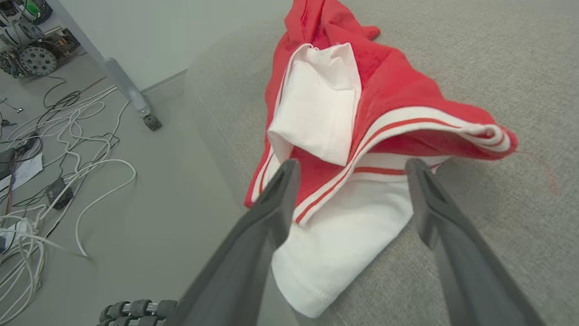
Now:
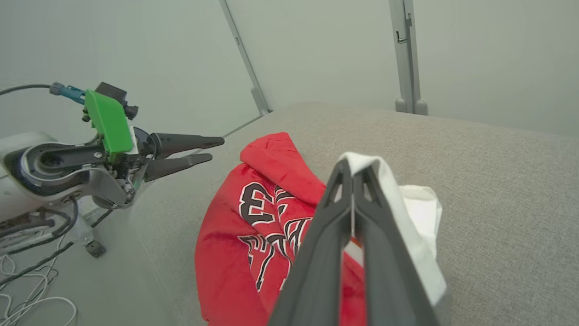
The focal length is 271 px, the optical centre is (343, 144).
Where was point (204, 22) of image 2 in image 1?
out of view
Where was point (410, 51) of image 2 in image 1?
out of view
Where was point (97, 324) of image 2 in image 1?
[154, 185]
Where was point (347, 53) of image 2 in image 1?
out of view
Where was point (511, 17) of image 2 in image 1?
out of view
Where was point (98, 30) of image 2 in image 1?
out of view
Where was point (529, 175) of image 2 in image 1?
out of view
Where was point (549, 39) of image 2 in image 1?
out of view
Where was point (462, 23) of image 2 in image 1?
out of view
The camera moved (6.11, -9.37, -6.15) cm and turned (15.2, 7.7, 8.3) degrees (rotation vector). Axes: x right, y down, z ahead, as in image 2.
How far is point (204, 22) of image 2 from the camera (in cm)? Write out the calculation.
Same point in image 1: out of view, so can't triangulate
Depth ≈ 122.8 cm
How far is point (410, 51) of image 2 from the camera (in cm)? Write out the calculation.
Same point in image 1: out of view, so can't triangulate
Depth ≈ 77.4 cm
